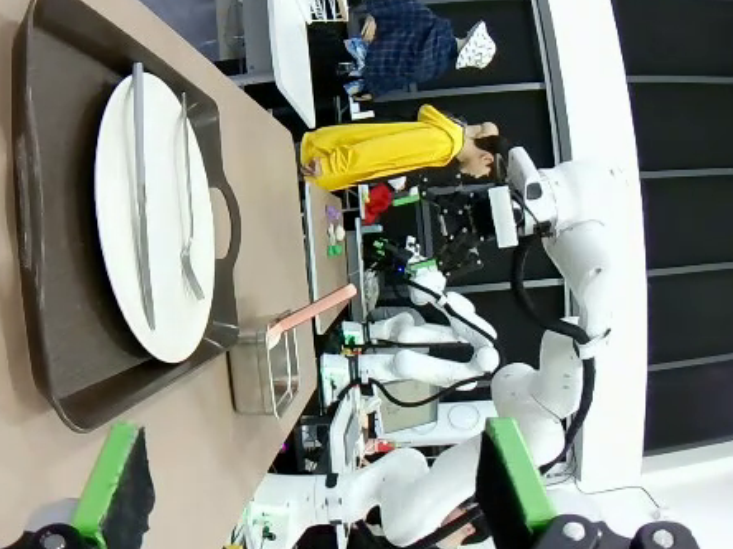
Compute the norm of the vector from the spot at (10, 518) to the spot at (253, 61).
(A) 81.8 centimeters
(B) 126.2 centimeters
B
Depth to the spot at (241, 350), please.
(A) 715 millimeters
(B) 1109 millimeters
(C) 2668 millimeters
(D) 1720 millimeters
A
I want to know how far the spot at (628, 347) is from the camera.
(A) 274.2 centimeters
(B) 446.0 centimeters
B
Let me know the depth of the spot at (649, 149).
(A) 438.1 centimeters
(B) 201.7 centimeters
A
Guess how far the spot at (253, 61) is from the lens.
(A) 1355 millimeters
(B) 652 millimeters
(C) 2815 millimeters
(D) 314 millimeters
A
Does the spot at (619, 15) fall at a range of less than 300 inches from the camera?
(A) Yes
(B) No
A
